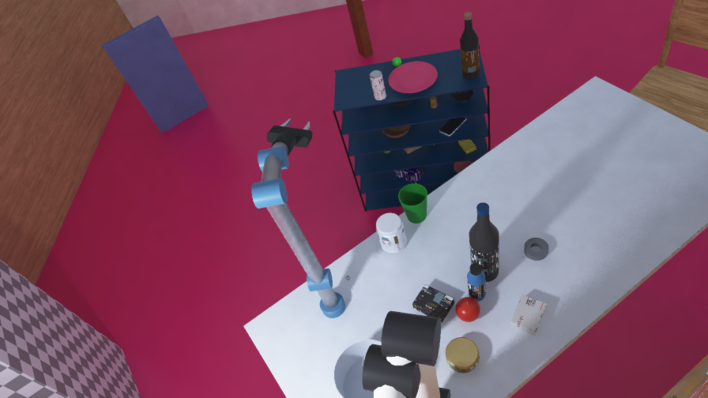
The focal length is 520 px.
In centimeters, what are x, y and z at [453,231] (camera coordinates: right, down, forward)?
(30.8, 10.1, 160.7)

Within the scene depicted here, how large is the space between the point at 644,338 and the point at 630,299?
0.595 feet

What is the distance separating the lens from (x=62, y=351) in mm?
2043

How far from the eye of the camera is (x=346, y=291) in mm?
1555

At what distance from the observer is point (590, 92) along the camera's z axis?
6.067ft

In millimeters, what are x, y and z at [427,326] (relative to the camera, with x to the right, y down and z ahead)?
(131, 227, 926)

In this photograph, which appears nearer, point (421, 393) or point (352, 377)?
point (421, 393)

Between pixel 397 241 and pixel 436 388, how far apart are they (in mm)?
539

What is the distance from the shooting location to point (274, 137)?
137.3 cm

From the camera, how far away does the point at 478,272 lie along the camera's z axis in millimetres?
1349

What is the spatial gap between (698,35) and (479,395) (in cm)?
197.2

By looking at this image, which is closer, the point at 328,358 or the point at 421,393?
the point at 421,393

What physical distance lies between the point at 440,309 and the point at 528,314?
241 mm

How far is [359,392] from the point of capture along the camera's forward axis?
4.451ft

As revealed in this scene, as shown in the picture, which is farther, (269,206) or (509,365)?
(509,365)

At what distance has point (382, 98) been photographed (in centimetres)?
232.3

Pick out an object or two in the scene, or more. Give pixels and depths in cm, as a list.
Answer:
- can (462,354): 132.9 cm
- bottle (484,243): 133.4 cm
- box (432,300): 144.6 cm

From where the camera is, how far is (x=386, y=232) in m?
1.524
